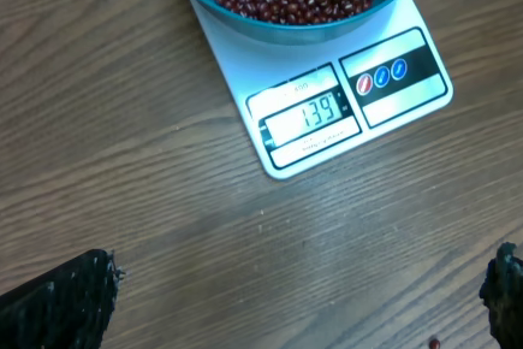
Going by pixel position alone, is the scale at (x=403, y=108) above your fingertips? yes
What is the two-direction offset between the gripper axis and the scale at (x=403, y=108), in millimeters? right 71 millimeters; down 37 millimeters
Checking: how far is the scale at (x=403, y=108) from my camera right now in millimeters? 287 millimeters
